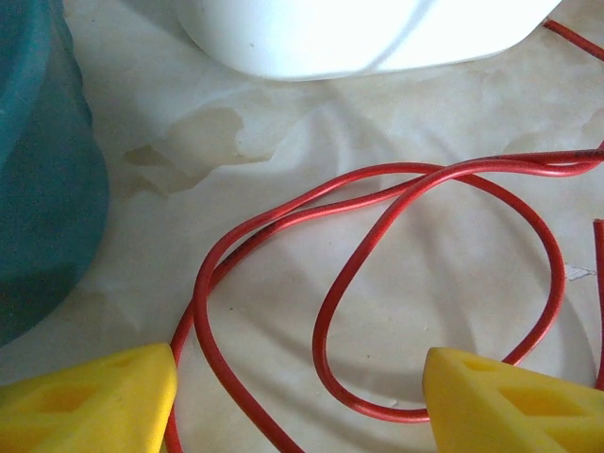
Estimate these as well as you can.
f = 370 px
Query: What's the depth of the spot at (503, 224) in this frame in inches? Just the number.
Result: 4.8
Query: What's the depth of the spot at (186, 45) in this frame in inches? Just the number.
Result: 5.3
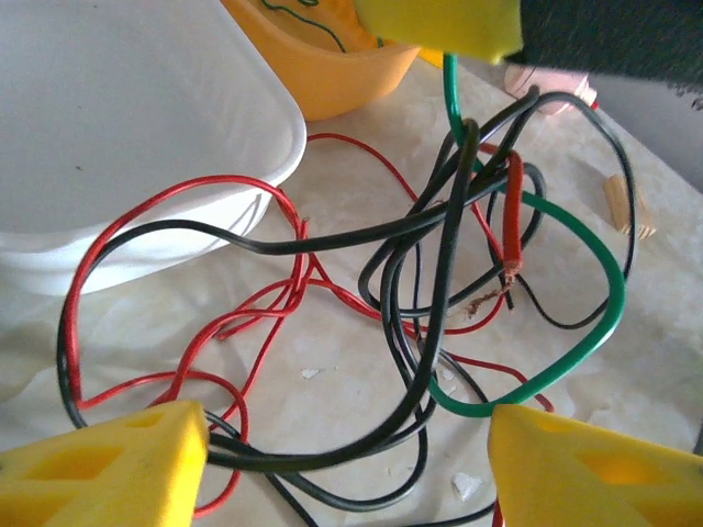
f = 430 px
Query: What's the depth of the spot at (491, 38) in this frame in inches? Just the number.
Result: 2.8
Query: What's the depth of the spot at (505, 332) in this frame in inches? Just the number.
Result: 10.9
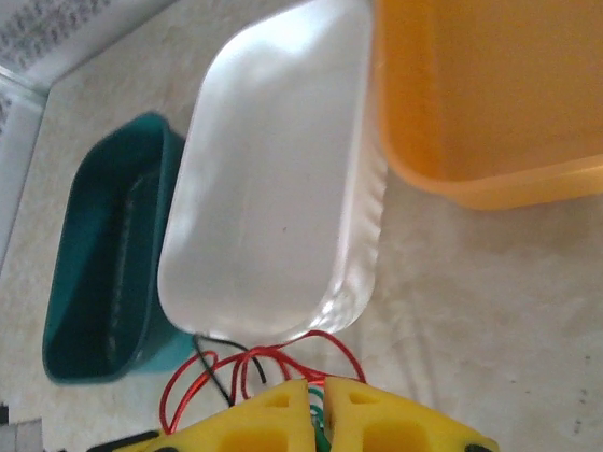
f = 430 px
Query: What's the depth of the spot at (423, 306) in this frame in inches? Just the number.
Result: 10.2
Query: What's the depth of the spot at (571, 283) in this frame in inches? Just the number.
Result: 8.5
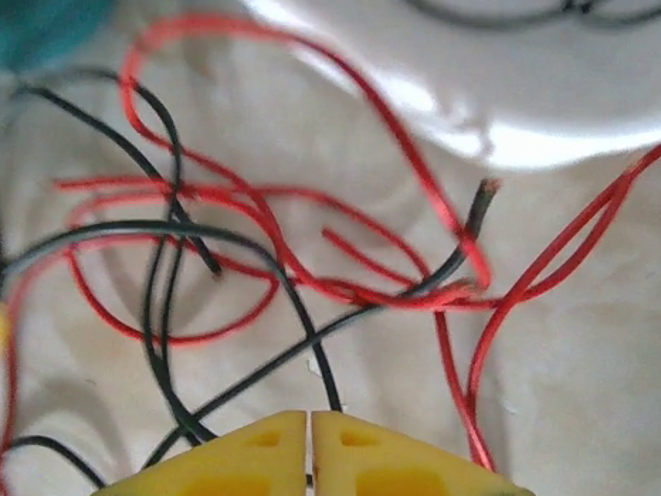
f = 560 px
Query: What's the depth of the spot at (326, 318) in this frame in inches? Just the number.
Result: 7.2
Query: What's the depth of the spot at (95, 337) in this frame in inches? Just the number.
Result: 7.5
